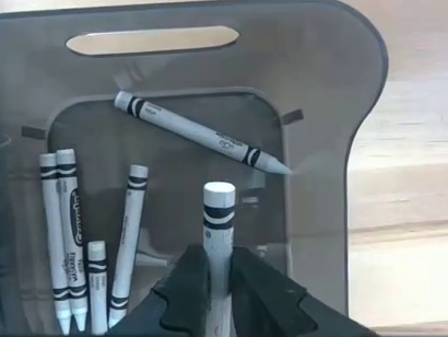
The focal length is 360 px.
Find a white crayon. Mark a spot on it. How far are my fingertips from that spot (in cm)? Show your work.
Where the fingertips would meet: pixel (219, 262), depth: about 11.0 cm
White crayon: pixel (133, 105), depth: about 17.2 cm
Forward = object depth - fingertip depth = 17.2 - 11.0 = 6.2 cm
Right of the fingertips: about -3.6 cm
Down from the fingertips: about -6.5 cm
Total distance = sqrt(forward^2 + right^2 + down^2) = sqrt(6.2^2 + (-3.6)^2 + (-6.5)^2) = 9.7 cm
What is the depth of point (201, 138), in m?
0.172
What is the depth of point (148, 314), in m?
0.064
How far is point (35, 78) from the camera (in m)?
0.174
